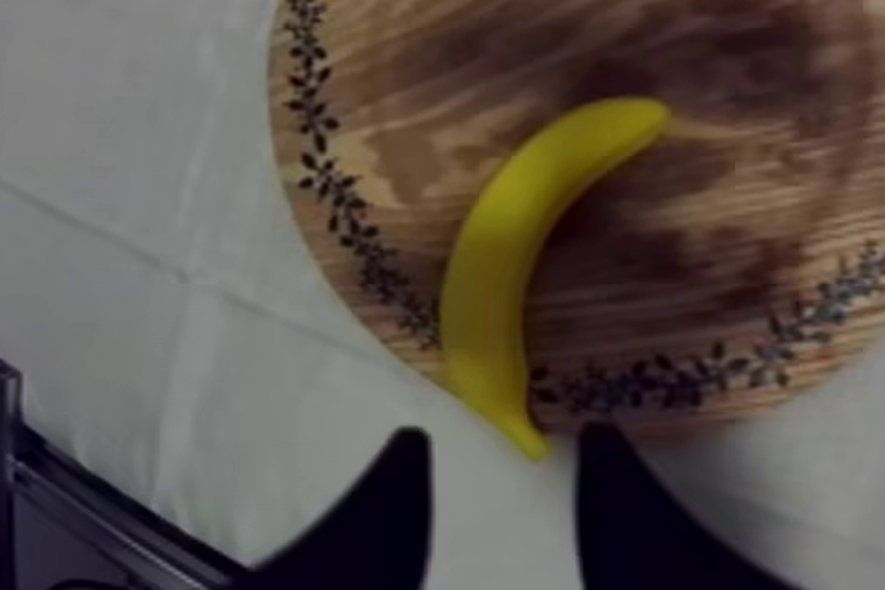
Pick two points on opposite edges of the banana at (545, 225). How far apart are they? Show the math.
Real span: about 12.6 cm
Endpoints: (477, 411), (590, 105)
Span in the image = sqrt((590 - 477)^2 + (411 - 105)^2) = 326 px
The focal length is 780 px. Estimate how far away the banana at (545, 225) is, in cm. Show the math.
Depth = focal length * real span / span in the image = 780 * 12.6 / 326 = 30.1 cm
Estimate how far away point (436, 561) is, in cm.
35.1
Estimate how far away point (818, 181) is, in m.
0.29
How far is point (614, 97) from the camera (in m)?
0.31
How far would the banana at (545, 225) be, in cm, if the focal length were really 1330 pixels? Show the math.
Depth = focal length * real span / span in the image = 1330 * 12.6 / 326 = 51.4 cm
